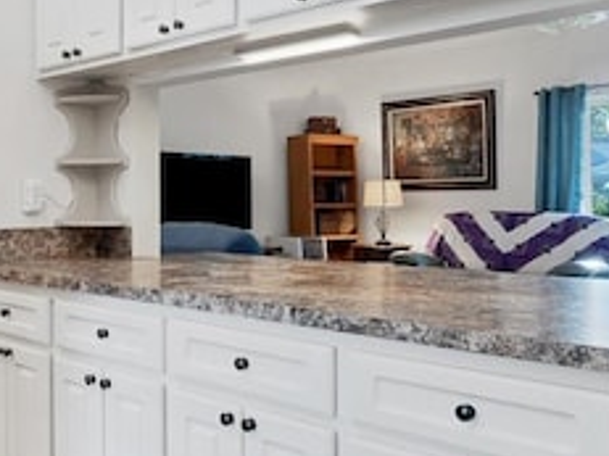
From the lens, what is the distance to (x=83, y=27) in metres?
2.86

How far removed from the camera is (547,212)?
22.7 feet

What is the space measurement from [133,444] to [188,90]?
5184 mm

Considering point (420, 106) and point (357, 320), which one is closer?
point (357, 320)

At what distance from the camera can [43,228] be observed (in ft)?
10.1

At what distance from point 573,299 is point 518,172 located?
17.8ft

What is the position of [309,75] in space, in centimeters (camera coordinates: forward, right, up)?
(799, 0, 155)

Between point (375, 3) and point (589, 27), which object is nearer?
point (375, 3)

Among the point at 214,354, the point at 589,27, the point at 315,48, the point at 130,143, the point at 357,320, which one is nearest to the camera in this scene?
the point at 357,320

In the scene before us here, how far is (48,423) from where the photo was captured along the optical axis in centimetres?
246

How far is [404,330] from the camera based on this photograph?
1.61 metres

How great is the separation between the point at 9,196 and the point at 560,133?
519 cm

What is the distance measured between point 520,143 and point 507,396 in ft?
19.9

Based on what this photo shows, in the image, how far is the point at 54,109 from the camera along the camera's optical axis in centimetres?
315

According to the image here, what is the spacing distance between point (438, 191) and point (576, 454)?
249 inches

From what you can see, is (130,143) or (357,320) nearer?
(357,320)

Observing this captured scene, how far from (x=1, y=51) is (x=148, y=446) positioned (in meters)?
1.74

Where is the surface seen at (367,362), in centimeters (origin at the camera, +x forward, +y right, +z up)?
(168, 12, -28)

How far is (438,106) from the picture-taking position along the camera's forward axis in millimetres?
7637

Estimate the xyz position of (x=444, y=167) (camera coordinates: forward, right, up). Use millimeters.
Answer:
(7600, 1219, 572)

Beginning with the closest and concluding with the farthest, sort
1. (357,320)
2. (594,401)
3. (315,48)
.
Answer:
(594,401), (357,320), (315,48)

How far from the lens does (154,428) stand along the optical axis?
212 centimetres

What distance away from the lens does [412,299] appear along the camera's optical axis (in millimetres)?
1991
